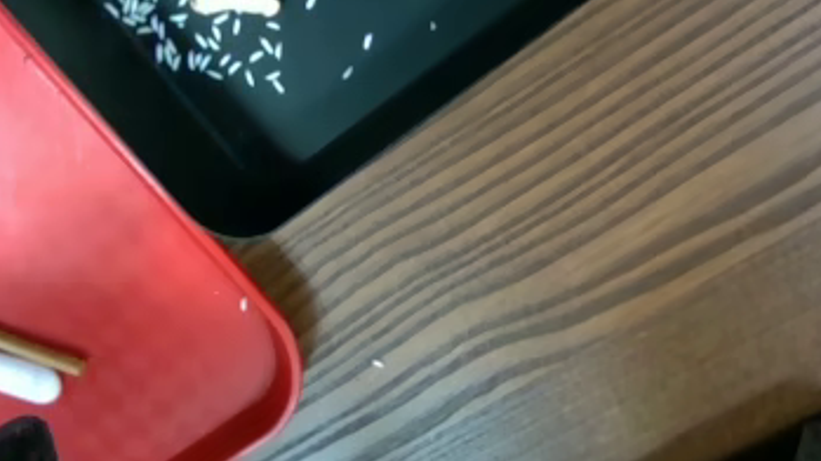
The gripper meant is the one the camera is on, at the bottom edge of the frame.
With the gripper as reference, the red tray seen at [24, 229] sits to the left.
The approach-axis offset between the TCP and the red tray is 221 mm.
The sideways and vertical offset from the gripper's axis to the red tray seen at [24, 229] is 176 mm left and 88 mm down.
